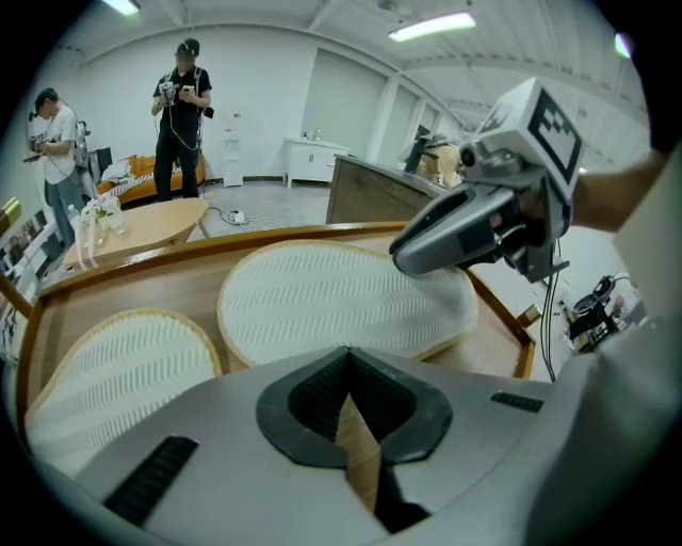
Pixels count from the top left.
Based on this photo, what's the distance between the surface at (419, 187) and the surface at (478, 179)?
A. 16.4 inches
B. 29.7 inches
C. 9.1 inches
C
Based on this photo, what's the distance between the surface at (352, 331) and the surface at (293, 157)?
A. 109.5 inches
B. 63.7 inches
A
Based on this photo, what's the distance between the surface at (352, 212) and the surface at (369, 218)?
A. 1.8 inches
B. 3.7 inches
B
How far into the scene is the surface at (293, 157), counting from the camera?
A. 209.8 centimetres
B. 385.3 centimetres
A
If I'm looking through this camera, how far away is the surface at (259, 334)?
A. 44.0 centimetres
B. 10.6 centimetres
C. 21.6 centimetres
B
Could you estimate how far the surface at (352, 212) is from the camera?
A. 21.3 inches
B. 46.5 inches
A
